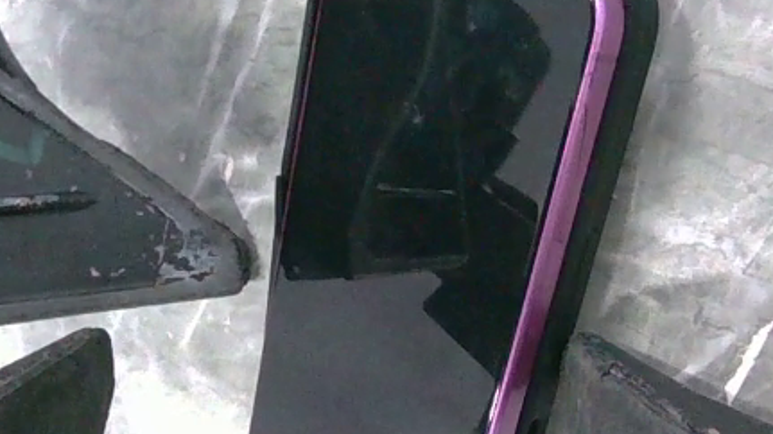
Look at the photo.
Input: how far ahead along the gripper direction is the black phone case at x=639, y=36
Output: 2.9 cm
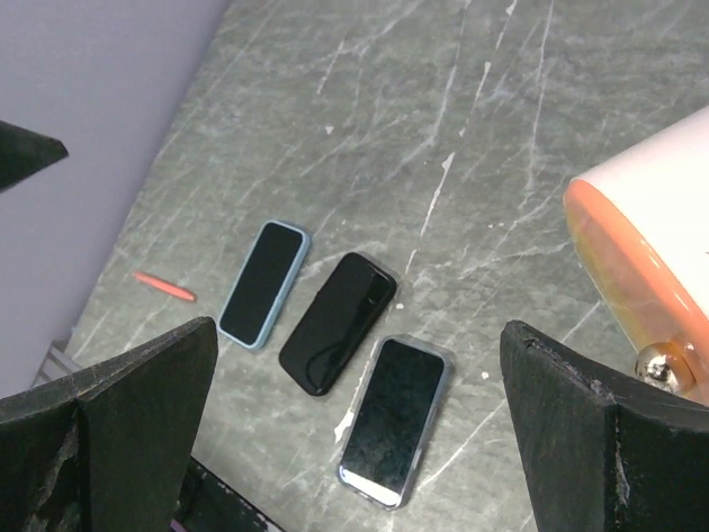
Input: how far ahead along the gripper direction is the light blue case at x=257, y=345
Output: 21.5 cm
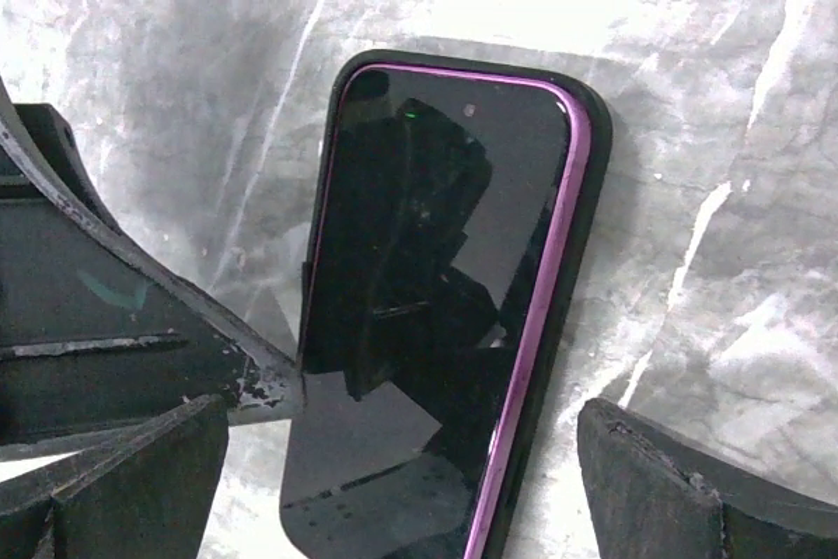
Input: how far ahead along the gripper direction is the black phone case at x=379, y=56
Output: 7.1 cm
